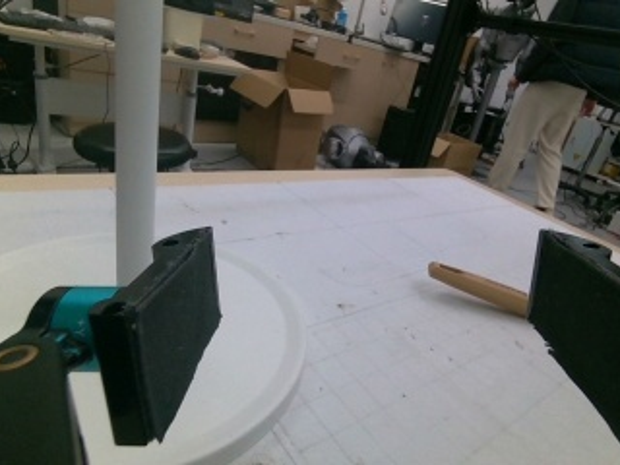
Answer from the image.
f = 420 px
Depth to the point at column 582, row 338, please.
7.9 centimetres.
Which would the camera see as farther away: the point at column 372, row 20 or the point at column 217, row 43?
The point at column 372, row 20.
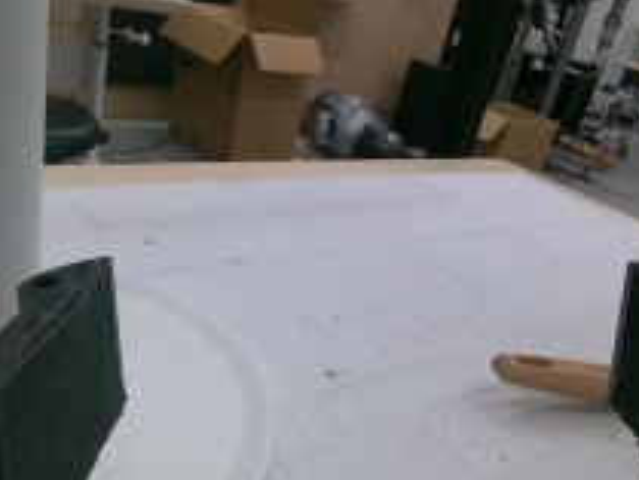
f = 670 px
Depth to the point at column 206, row 411, please.
26.7 centimetres.
Which would the camera see as farther away: the point at column 371, row 56 or the point at column 252, row 454?
The point at column 371, row 56.
